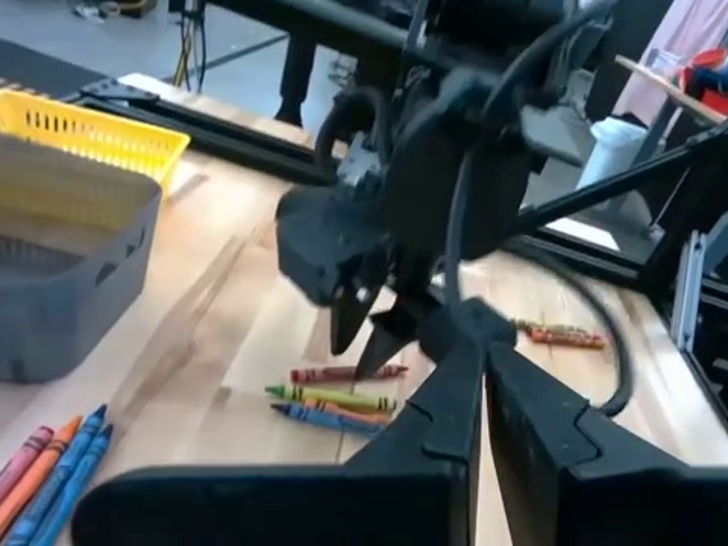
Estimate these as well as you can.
1. If the image is cropped to the columns between its right edge and the red crayon at pixel column 325, row 373's center, is the blue crayon at pixel column 35, row 510's center inside the crop?
no
2. After rotating the image 180 degrees, would the blue crayon at pixel column 35, row 510 be shown lower than the red crayon at pixel column 325, row 373?
no
3. Hauling the red crayon at pixel column 325, row 373 over to the blue crayon at pixel column 35, row 510, which side of the red crayon at pixel column 325, row 373 is the trailing side, left or right?
right
4. If y increases upward from the bottom of the image, is the y of the green-yellow crayon at pixel column 363, row 402 minus the y of the blue crayon at pixel column 35, row 510 negative or positive?
positive
5. Suppose a laser rangefinder on the camera measures both. Which reflection returns sooner, the green-yellow crayon at pixel column 363, row 402 or the blue crayon at pixel column 35, row 510?
the blue crayon
6. To get the blue crayon at pixel column 35, row 510 sharp after focusing on the green-yellow crayon at pixel column 363, row 402, would the focus have to move farther out?
no
